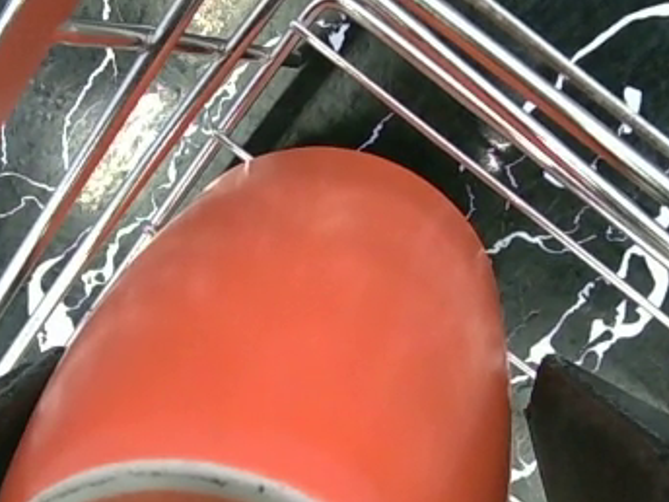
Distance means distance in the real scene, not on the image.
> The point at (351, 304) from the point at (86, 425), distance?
1.4 in.
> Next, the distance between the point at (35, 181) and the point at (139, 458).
6.1 in.
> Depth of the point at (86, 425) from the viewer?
3.3 in.
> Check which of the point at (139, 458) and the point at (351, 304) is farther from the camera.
The point at (351, 304).
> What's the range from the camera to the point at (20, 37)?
3.4 in.
